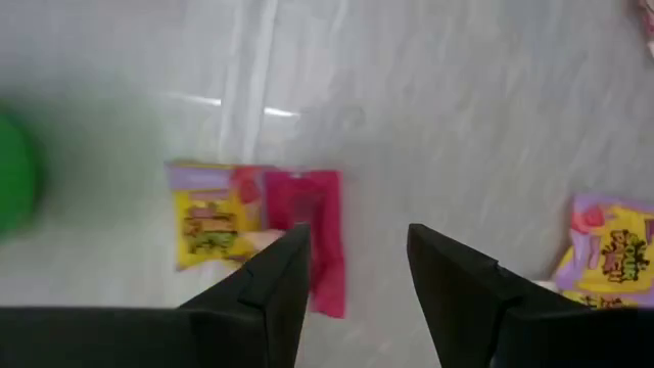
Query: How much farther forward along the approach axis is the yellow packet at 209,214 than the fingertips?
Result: 10.2 cm
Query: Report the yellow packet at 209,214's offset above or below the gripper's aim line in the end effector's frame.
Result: 3.5 cm down
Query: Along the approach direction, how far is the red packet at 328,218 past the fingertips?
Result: 11.7 cm
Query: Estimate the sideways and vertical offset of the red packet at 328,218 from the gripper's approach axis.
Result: 1.1 cm left, 4.5 cm down
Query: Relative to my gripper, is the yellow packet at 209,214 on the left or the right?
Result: Left
